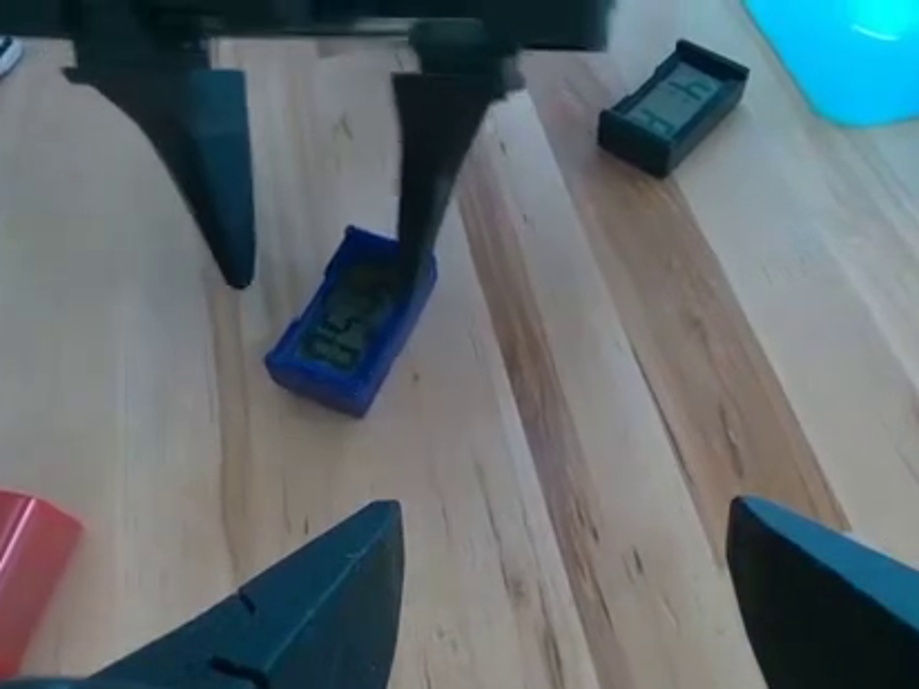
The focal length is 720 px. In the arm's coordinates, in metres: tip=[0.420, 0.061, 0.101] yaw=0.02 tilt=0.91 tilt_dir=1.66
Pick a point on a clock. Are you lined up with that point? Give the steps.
Clock: at (353, 326)
Going straight down, the gripper lands at: (582, 671)
Error right in the picture ≈ -0.073 m
Error up in the picture ≈ 0.108 m
Picture right, in the arm's axes = (cos(yaw), sin(yaw)) = (cos(0.02), sin(0.02)) = (1.000, 0.020)
Picture up, in the arm's axes = (-sin(yaw), cos(yaw)) = (-0.020, 1.000)
Move = error right × picture right + error up × picture up = -0.073 × (1.000, 0.020) + 0.108 × (-0.020, 1.000) = (-0.075, 0.107) m
New position = tip + move = (0.420, 0.061) + (-0.075, 0.107) = (0.345, 0.168) m
Length of the move = √((-0.075)² + 0.107²) = 0.131 m
Lined up (within 0.02 m)? 0.131 ≥ 0.02, so no
